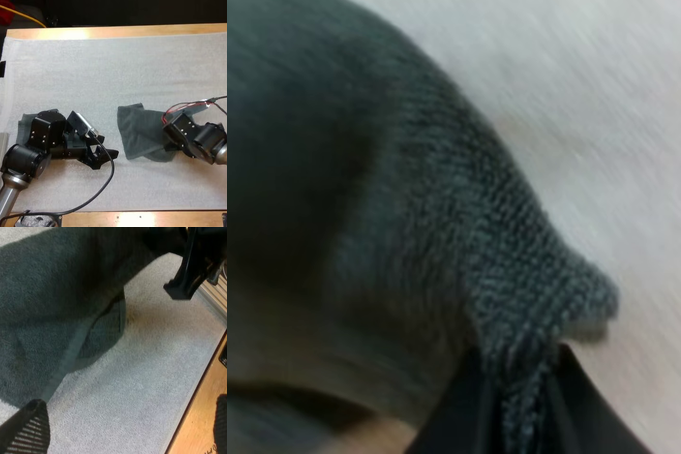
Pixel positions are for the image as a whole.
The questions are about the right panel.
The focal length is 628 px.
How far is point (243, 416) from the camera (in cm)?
23.8
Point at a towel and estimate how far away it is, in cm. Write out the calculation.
Location: (342, 197)
Edges: (317, 390), (399, 32)
Apparent size = √((399 − 317)² + (390 − 32)²) = 367 px
Actual size ≈ 14.4 cm
Depth = focal length × actual size / apparent size = 628 × 14.4 / 367 = 24.6 cm
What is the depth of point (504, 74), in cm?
27.2
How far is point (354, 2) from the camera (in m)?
0.25
